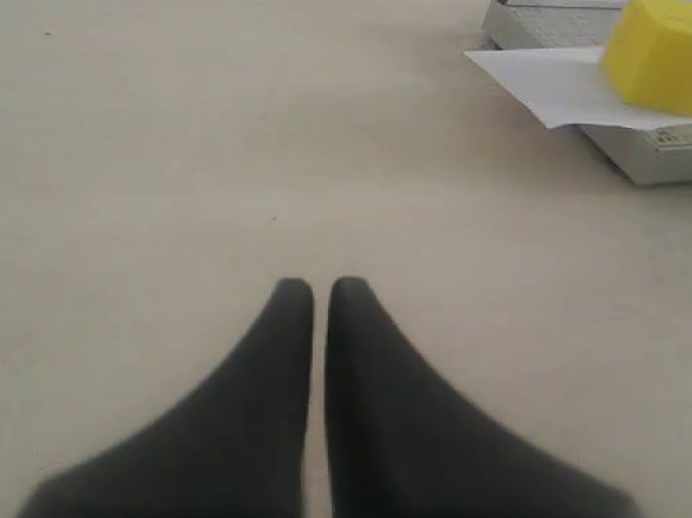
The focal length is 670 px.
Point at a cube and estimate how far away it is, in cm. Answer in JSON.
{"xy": [670, 56], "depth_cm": 46.1}
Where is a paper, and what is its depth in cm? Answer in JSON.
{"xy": [562, 84], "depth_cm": 49.0}
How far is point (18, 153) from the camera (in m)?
0.38
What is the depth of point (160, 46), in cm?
50.5
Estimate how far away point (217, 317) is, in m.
0.32
